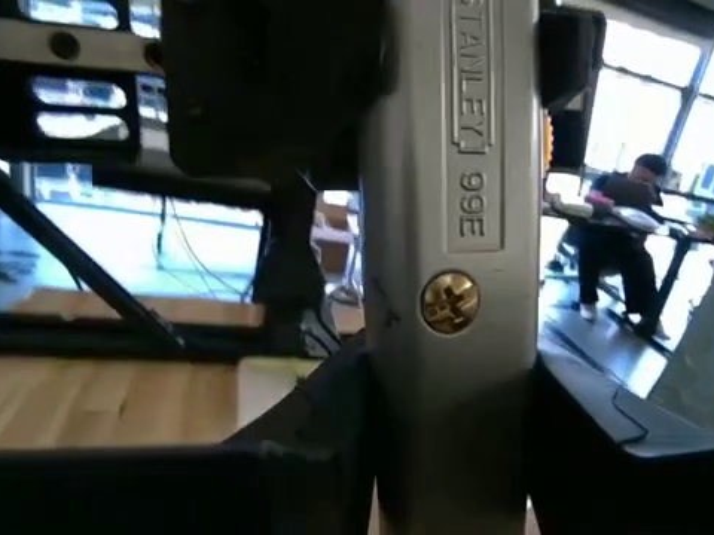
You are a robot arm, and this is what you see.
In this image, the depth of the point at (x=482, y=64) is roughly 77 millimetres.
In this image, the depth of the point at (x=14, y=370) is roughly 572 millimetres.
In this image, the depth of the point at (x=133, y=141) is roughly 155 millimetres.
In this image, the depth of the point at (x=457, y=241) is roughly 79 millimetres.
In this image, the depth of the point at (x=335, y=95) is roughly 85 millimetres.
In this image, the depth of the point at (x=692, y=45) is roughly 3187 millimetres.
